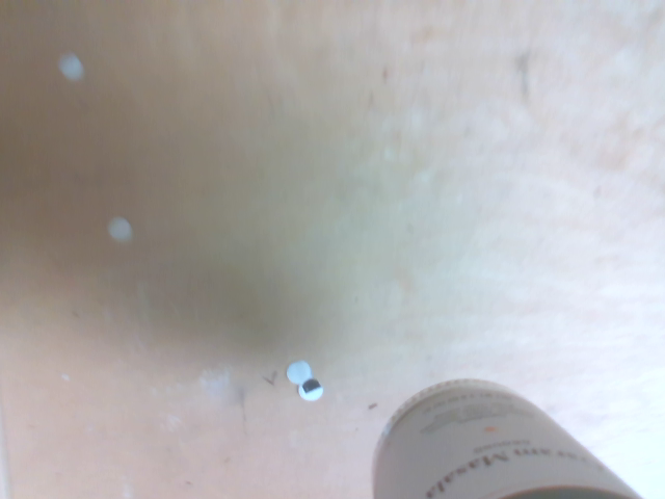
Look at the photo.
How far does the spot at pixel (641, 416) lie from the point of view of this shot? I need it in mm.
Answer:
236 millimetres
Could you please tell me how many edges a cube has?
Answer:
Twelve edges
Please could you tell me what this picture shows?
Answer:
It shows a light, marked surface with a few small white round pieces scattered on it and part of a spice container at the lower right.
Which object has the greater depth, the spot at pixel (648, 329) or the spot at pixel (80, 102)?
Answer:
the spot at pixel (648, 329)
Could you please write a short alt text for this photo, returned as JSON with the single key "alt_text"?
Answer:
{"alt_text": "A pale container labelled Garam Masala on a light, wood-like surface with a few small white discs"}
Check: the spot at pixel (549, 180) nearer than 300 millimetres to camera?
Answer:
yes
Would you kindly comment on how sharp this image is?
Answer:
The image is rather soft and blurry, with the left side looking duller than the bright right side.
